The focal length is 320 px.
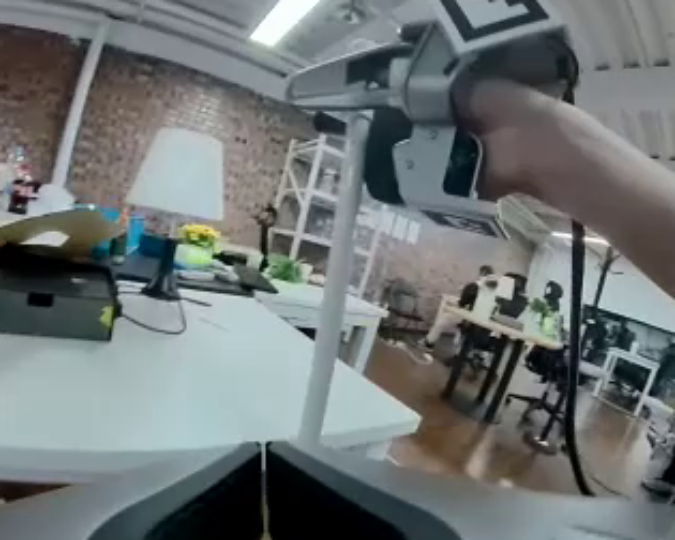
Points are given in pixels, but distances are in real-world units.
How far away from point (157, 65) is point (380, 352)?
374.2cm

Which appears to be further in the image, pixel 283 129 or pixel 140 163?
pixel 283 129

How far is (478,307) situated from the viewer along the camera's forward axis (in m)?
2.75

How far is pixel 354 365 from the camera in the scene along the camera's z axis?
1369mm

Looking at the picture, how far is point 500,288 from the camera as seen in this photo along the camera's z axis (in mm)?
2786

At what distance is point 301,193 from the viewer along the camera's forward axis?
123.98 inches

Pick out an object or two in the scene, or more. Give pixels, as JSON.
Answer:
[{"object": "shaft", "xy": [326, 309]}]

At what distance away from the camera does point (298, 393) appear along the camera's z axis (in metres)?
0.42

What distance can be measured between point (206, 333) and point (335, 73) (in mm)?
461

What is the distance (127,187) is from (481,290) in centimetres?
328.6

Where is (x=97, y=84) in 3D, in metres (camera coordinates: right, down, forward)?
(-2.054, -1.747, 2.193)

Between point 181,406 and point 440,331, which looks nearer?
point 181,406

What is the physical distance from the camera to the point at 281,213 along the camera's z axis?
3515mm

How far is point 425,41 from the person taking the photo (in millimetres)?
177

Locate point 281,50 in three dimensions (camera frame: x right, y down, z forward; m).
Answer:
(-0.420, -2.017, 2.649)

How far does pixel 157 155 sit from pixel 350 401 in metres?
0.57

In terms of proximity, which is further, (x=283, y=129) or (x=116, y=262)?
(x=283, y=129)

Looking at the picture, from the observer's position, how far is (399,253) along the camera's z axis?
187.14 inches
